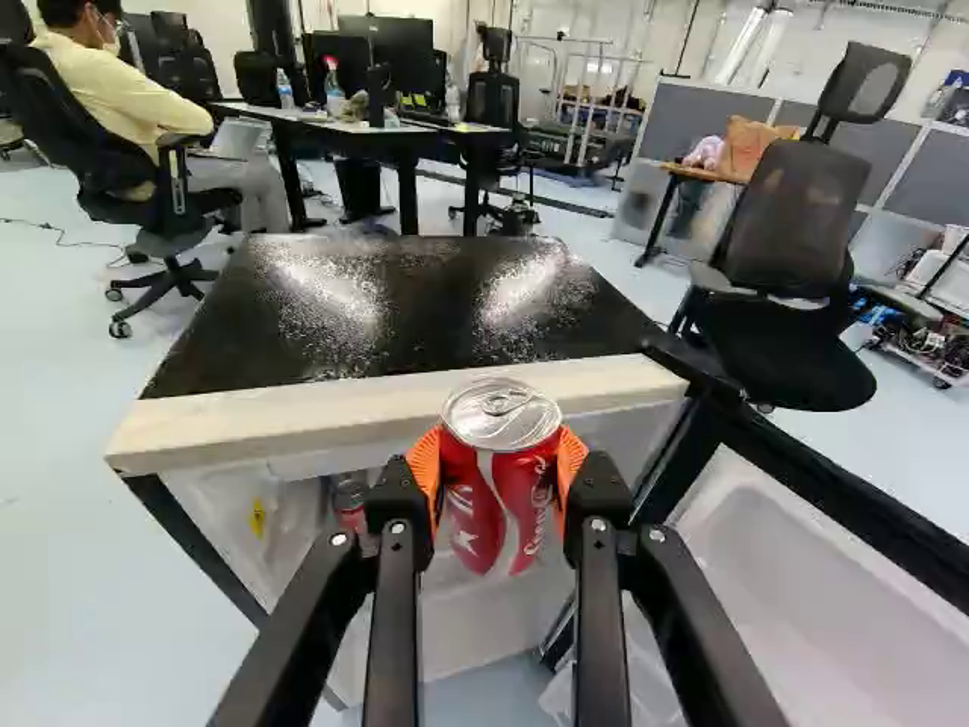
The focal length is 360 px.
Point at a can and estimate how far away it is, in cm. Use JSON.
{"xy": [503, 424], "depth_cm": 17.0}
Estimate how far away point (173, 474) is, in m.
0.227
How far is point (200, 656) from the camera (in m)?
0.736
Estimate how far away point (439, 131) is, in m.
1.805
